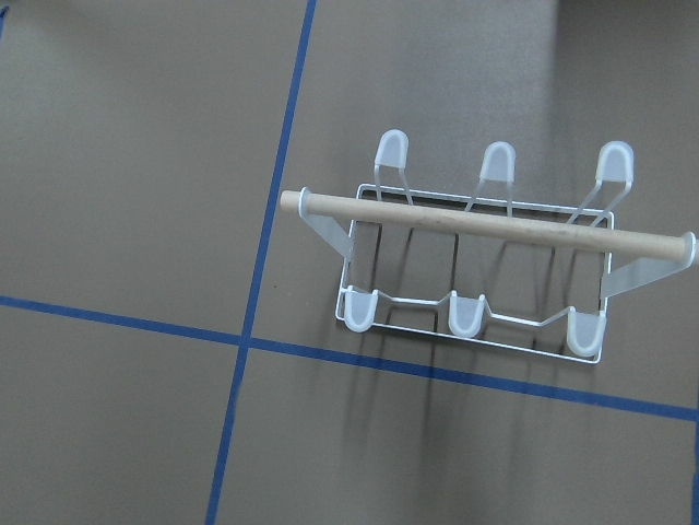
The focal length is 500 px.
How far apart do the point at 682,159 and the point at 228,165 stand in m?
0.428

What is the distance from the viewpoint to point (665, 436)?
0.408 meters

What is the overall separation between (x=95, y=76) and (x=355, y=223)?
0.360 m

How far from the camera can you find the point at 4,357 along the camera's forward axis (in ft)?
1.767

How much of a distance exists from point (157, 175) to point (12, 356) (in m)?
0.247

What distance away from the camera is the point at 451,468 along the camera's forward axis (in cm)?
43.4

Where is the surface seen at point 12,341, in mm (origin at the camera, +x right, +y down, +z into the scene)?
(-363, 87, 540)

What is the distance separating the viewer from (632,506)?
404 mm

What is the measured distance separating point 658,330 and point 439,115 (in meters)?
0.273

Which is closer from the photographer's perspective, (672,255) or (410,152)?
(672,255)

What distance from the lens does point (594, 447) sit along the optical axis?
16.39 inches

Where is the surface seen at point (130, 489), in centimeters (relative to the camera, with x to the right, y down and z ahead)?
(-21.2, 22.0, 48.5)

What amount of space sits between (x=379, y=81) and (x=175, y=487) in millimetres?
443

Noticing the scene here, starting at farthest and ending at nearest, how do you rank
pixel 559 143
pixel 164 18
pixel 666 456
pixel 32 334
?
pixel 164 18, pixel 32 334, pixel 559 143, pixel 666 456

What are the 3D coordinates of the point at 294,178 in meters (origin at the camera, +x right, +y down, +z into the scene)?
(-0.057, -0.083, 0.511)

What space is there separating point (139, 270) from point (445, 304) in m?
0.315

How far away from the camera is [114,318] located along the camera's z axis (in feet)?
1.713

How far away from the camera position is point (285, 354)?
480 millimetres

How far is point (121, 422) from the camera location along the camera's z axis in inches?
19.67

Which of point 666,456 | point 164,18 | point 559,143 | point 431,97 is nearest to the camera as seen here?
point 666,456

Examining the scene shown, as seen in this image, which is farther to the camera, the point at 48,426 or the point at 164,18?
the point at 164,18

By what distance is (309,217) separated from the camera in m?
0.336

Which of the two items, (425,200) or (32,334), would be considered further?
(32,334)
